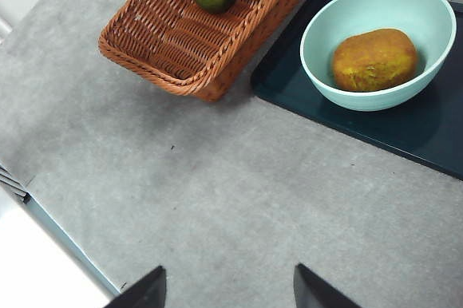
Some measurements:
If the camera were rotated 180 degrees about its viewing axis, would the brown oval fruit appear to the left of the gripper?
yes
If air were blown at the brown oval fruit from the outside inward toward the photo's middle, which way would the brown oval fruit be pushed, right or left?
left
